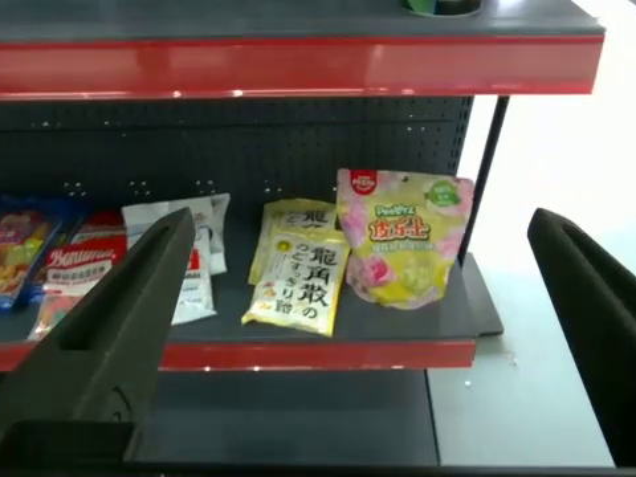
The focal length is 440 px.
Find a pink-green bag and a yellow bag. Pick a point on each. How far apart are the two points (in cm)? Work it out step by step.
Pink-green bag: at (404, 237), depth ≈ 57.4 cm
Yellow bag: at (298, 265), depth ≈ 67.0 cm
Difference across the image ≈ 15.2 cm
Depth difference = 67.0 - 57.4 = 9.6 cm
Straight-line distance = sqrt(difference across the image^2 + depth difference^2) = sqrt(15.2^2 + 9.6^2) = 18.0 cm
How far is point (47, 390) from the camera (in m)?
0.069
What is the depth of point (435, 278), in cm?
60.8
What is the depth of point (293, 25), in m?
0.309
